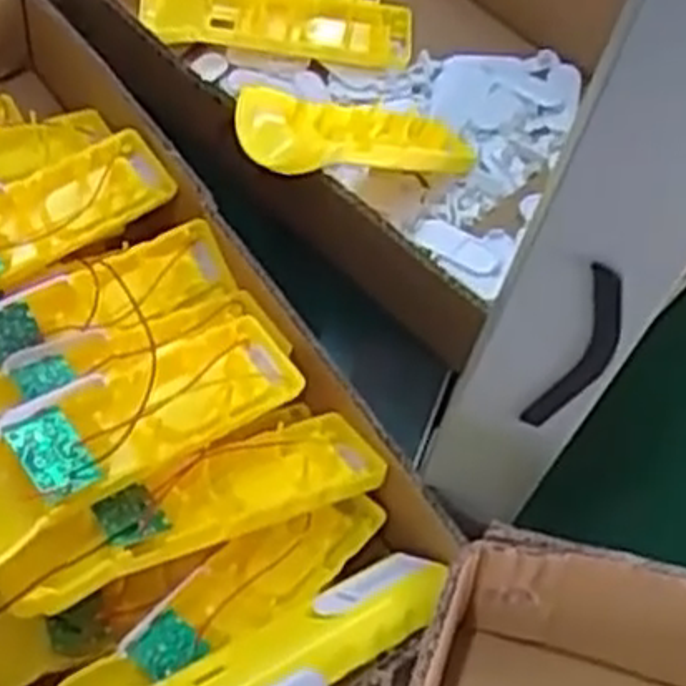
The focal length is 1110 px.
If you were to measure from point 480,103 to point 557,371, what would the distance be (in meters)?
0.331

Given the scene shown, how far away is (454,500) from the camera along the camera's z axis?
468 mm

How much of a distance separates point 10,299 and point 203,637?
0.163 m

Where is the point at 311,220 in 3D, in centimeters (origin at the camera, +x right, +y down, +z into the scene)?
(-1.6, -6.3, 56.6)

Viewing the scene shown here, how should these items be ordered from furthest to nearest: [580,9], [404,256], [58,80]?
[580,9] > [58,80] > [404,256]

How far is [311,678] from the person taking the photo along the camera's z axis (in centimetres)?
40.7

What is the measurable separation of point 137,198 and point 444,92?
0.723 feet

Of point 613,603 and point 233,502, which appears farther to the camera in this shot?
point 233,502

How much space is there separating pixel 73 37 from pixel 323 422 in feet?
0.801

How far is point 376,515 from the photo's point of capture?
0.492m

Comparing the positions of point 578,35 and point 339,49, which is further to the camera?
point 578,35

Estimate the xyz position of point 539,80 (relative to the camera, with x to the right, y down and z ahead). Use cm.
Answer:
(11.5, -15.6, 66.7)

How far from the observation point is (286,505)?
17.95 inches

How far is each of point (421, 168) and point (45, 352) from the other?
237mm

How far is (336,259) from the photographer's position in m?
0.576

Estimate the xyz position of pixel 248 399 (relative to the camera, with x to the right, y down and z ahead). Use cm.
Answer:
(-4.0, 2.4, 46.4)

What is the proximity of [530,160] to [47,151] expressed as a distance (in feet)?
0.889

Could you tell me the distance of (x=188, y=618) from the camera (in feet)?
1.460

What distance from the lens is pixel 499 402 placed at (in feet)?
1.285

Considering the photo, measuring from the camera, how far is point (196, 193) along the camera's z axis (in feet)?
1.735

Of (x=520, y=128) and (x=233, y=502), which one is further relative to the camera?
(x=520, y=128)

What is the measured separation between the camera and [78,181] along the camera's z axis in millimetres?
535

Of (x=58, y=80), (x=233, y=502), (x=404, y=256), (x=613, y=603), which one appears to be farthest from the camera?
(x=58, y=80)
